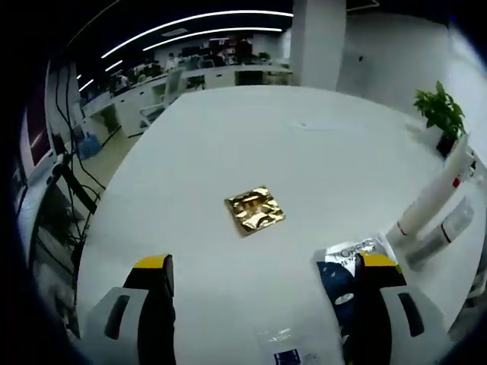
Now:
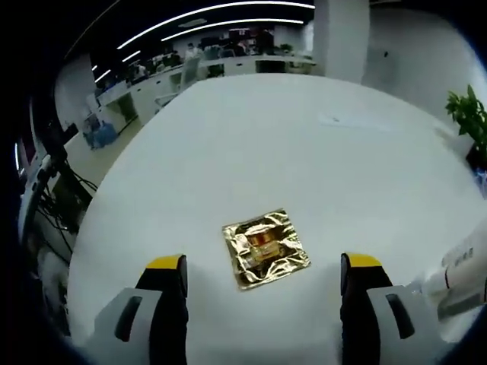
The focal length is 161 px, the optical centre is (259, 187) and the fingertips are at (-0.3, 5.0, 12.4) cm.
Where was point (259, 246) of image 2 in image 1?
[250, 208]
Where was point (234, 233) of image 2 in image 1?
[233, 202]
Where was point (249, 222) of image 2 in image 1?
[242, 195]
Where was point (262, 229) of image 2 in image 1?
[251, 198]
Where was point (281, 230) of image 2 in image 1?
[264, 198]
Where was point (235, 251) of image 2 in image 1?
[235, 212]
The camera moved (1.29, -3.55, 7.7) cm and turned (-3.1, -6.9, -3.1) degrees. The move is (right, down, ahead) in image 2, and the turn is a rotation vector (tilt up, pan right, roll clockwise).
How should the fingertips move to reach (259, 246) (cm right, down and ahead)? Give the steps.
Same point in image 1: (250, 208)
Lens distortion: small
Without the rotation = (250, 208) rotated by (3.1, 6.9, 3.1) degrees = (269, 199)
Shift in y = 199 − 246 = -47 px
Pixels from centre = 199 − 187 = 12 px
Depth = (focal length × move down − pixels from centre × move ahead) / shift = (161 × (-3.55) − 12 × 7.7) / (-47) = (-571.55 − 92.4) / (-47) = -663.95 / (-47) = 14.1 cm
Right of the camera ≈ 0.1 cm
Down from the camera ≈ 5.4 cm
From the fingertips = (right, down, depth) − fingertips = (0.1, 5.4, 14.1) − (-0.3, 5.0, 12.4) = (0.4, 0.4, 1.7) cm
Would closing now pinch that exact spot? no
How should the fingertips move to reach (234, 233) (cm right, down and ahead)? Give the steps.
Same point in image 1: (233, 202)
Lens distortion: small
Without the rotation = (233, 202) rotated by (3.1, 6.9, 3.1) degrees = (252, 192)
Shift in y = 192 − 233 = -41 px
Pixels from centre = 192 − 187 = 5 px
Depth = (focal length × move down − pixels from centre × move ahead) / shift = (161 × (-3.55) − 5 × 7.7) / (-41) = (-571.55 − 38.5) / (-41) = -610.05 / (-41) = 14.9 cm
Right of the camera ≈ -2.3 cm
Down from the camera ≈ 4.5 cm
From the fingertips = (right, down, depth) − fingertips = (-2.3, 4.5, 14.9) − (-0.3, 5.0, 12.4) = (-2.0, -0.5, 2.5) cm
Would closing now pinch that exact spot? no
